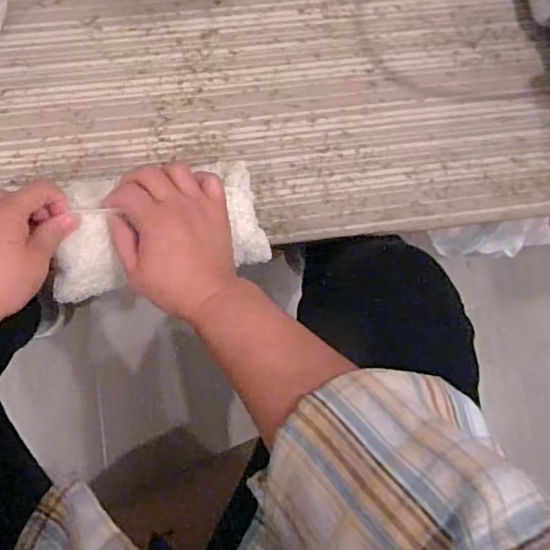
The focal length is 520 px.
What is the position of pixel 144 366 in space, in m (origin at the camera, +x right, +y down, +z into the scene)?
(-0.218, 0.147, 0.862)

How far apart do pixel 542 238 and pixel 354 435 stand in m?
0.701

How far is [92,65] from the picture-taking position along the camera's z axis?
17.04 inches

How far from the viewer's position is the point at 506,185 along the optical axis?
0.531 m

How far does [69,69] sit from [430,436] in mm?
396

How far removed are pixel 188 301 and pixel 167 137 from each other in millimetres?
176

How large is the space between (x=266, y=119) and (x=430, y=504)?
12.75 inches

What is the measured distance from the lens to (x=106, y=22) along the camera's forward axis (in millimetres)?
435

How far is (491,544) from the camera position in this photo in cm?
26.9

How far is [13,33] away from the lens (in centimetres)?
41.3

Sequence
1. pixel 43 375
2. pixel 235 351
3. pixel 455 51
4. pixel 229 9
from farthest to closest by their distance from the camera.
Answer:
pixel 43 375 > pixel 455 51 > pixel 229 9 > pixel 235 351

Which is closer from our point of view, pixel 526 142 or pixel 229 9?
pixel 229 9

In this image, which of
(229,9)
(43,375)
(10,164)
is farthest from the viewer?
(43,375)

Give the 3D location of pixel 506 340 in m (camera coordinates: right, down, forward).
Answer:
(0.391, 0.102, 1.026)

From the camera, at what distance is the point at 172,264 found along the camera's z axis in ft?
1.151

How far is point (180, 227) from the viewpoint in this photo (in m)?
0.359

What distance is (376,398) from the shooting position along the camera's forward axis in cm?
31.6

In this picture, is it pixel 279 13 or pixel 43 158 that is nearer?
pixel 43 158

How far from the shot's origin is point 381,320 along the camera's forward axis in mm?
455

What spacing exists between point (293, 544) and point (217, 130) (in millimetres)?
317

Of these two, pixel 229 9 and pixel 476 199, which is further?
pixel 476 199

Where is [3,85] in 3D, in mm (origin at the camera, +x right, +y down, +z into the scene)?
(-244, -169, 412)

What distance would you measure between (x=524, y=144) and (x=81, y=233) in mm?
423
